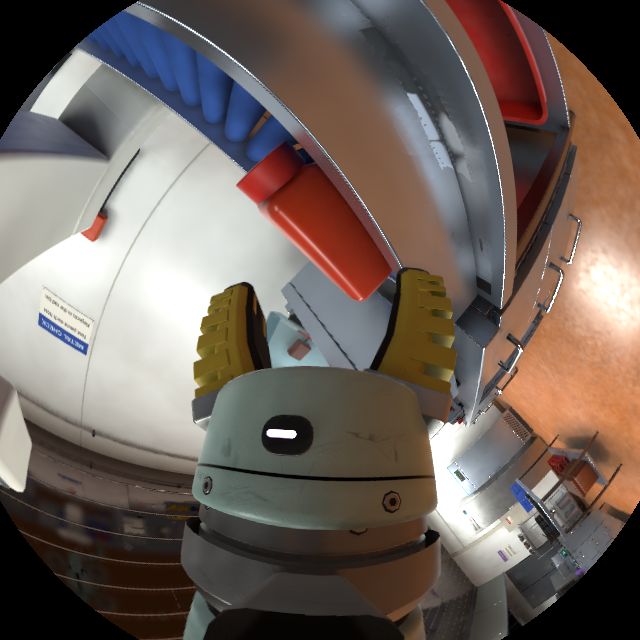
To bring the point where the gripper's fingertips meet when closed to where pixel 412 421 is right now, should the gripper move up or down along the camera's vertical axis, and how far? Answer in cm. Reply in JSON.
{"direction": "down", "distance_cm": 3.1}

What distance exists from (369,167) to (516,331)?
20.62 inches

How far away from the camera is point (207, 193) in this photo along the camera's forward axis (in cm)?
54.7

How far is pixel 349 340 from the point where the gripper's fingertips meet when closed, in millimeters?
334

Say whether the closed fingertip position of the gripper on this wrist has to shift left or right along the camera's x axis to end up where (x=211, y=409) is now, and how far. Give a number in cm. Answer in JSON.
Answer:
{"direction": "left", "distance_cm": 3.5}

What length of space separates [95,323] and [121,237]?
1.223 ft

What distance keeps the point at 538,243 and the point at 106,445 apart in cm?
216.8

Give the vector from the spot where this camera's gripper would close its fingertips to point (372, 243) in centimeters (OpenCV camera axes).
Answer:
(4.4, -6.1, 6.9)

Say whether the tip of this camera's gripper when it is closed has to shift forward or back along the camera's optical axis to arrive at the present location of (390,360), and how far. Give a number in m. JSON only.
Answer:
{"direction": "back", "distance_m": 0.052}

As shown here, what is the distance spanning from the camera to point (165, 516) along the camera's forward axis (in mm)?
876

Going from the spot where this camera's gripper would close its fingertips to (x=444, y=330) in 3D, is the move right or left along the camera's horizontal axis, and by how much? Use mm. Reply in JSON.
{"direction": "right", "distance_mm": 42}

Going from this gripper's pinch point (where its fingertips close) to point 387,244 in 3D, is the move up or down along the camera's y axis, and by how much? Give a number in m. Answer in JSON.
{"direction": "up", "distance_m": 0.042}

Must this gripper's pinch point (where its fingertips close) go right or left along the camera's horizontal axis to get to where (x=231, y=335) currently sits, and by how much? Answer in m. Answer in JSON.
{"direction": "left", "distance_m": 0.039}

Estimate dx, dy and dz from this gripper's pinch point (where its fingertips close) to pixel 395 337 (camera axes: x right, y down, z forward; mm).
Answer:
(24, 14, -44)

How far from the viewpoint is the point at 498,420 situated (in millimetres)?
2838

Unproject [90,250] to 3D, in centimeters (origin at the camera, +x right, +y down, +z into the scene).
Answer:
(-76.8, -23.2, 42.6)

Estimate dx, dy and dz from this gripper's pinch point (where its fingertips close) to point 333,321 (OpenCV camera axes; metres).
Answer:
(0.028, 0.011, 0.377)

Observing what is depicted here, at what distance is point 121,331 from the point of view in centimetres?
62.3

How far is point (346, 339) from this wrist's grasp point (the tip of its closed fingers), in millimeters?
339

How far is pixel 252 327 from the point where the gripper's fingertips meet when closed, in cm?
4.3
